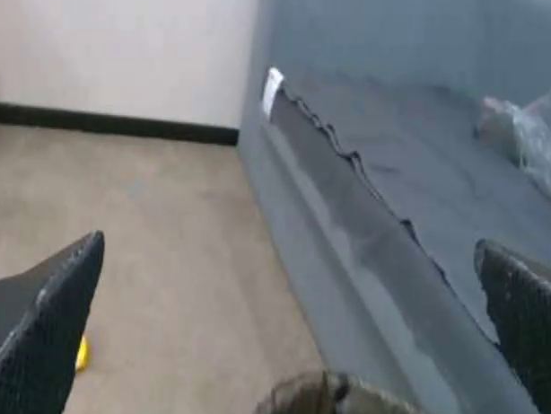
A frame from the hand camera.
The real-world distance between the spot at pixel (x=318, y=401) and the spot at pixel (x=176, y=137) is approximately 1.118 meters.
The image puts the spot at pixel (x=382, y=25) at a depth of 1.324 meters.
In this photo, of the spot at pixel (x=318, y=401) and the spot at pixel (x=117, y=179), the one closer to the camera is the spot at pixel (x=318, y=401).
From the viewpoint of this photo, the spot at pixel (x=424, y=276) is 0.602 meters away.
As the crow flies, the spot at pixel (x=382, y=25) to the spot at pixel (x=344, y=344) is 0.804 meters.
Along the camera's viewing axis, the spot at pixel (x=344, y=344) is 0.792 meters out.
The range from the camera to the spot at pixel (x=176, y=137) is 1.452 meters.
